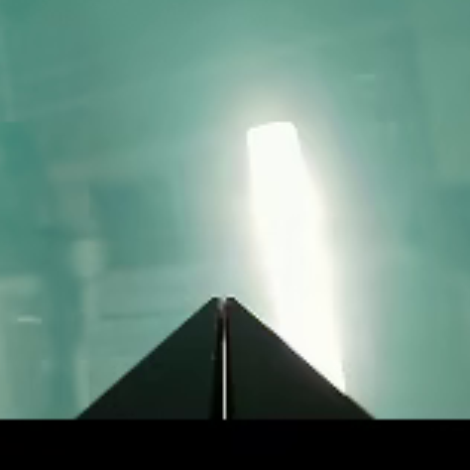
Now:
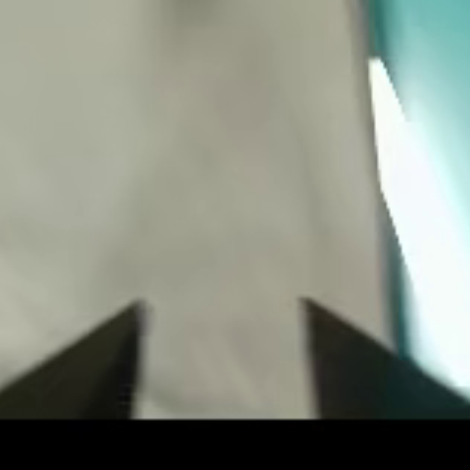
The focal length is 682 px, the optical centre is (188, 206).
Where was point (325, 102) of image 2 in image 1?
out of view
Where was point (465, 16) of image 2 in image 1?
out of view
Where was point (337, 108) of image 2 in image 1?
out of view
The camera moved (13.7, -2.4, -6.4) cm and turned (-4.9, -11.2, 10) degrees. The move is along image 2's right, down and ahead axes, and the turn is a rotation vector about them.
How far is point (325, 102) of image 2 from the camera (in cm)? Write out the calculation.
Same point in image 1: out of view, so can't triangulate
Estimated depth ≈ 26.9 cm
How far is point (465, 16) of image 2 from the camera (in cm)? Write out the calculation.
Same point in image 1: out of view, so can't triangulate
Estimated depth ≈ 23.6 cm
